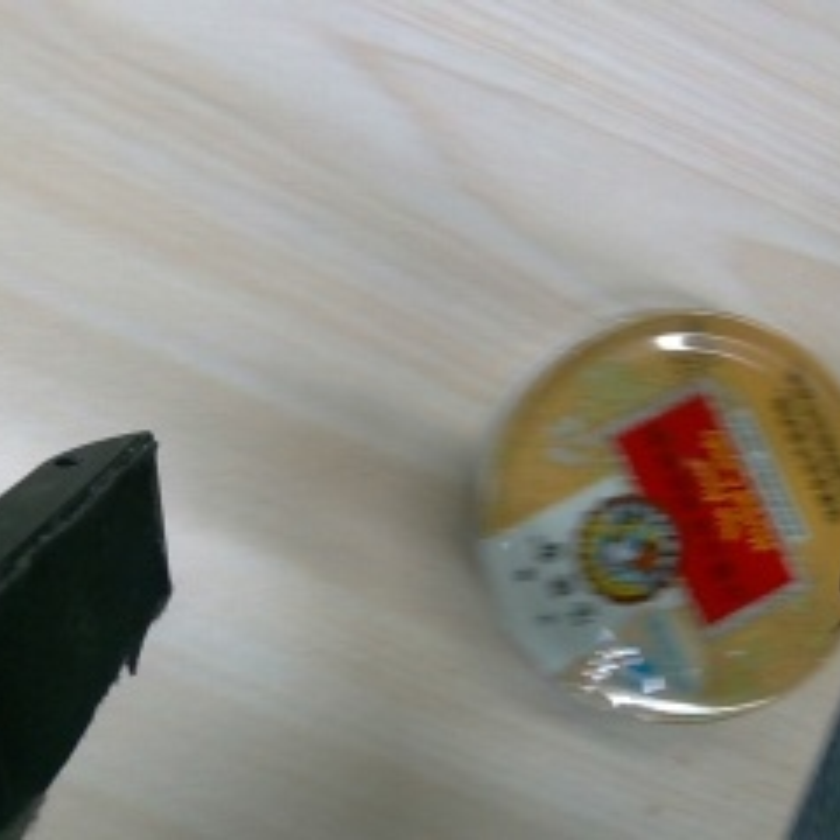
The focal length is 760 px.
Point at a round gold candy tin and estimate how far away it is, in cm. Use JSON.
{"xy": [670, 477], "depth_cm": 12.8}
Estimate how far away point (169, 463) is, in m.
0.145
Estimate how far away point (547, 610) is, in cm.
12.7
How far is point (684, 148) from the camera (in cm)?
15.3
